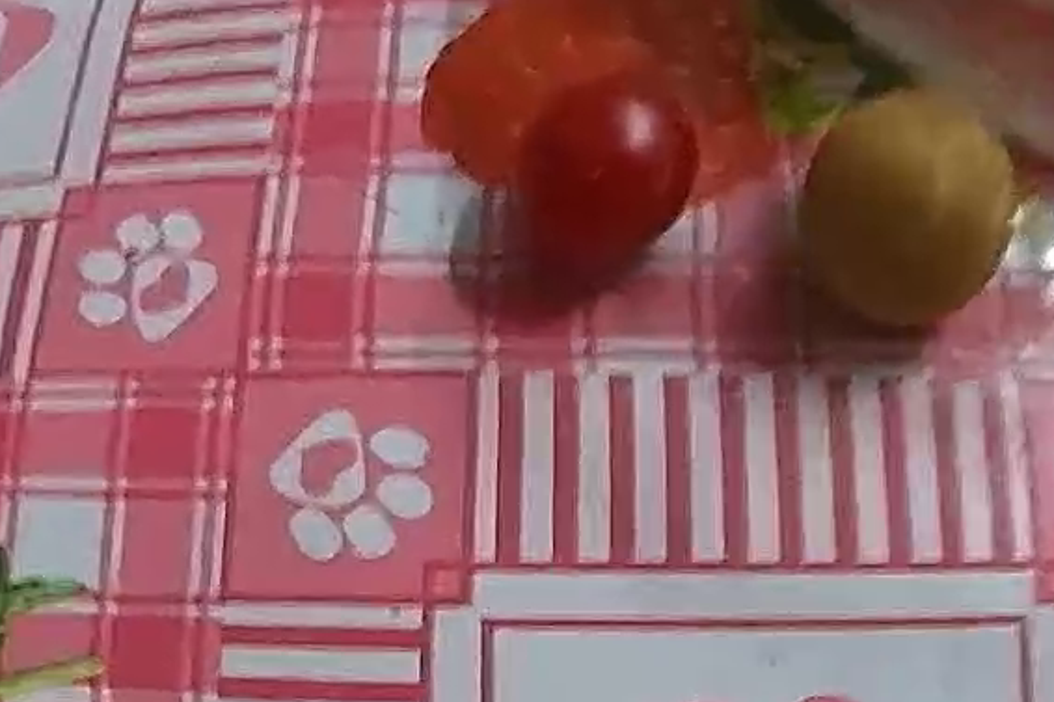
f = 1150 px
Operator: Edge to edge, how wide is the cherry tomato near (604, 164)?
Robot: 1.0 in
